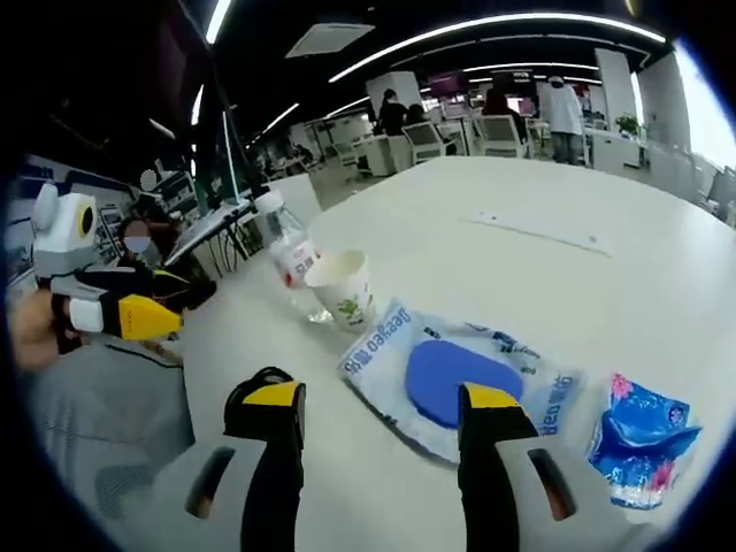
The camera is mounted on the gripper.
Question: The length of the paper cup is what, in cm?
Answer: 8.7 cm

Question: For a two-finger grasp, how wide is the paper cup, in cm?
Answer: 5.9 cm

Question: how far away is the paper cup from the camera in this shot
(in cm)
Answer: 23.8 cm

